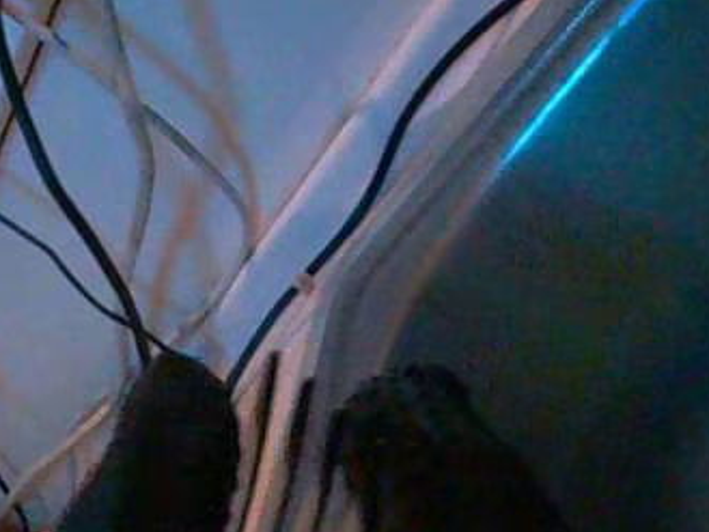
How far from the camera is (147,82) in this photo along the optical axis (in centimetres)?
44.4

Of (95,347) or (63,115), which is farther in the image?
(95,347)

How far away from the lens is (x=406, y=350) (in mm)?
330

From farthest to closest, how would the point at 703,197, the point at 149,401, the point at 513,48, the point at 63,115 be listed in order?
the point at 63,115
the point at 513,48
the point at 703,197
the point at 149,401

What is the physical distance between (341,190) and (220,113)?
75 mm

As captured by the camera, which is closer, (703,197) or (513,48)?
(703,197)

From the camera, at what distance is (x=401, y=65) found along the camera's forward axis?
42.5 cm

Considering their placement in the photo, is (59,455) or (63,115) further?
(59,455)

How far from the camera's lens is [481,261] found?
1.098ft

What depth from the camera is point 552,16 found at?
36.4cm

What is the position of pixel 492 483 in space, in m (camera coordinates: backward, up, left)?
(-0.079, -0.020, -0.012)

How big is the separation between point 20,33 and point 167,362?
0.36m

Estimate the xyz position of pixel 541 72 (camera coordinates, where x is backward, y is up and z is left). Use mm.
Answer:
(-322, 69, -66)

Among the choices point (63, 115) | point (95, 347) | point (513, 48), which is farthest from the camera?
point (95, 347)

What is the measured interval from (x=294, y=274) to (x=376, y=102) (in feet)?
0.35

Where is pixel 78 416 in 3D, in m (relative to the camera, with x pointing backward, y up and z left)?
(-0.575, -0.105, 0.194)

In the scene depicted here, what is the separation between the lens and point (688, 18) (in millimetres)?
296

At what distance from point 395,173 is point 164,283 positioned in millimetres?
164

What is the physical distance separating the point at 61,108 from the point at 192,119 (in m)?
0.07

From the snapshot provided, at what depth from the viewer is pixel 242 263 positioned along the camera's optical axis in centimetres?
49.9

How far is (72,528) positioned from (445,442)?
0.120 ft

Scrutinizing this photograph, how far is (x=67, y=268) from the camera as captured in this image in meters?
0.49

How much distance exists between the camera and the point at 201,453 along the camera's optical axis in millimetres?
83
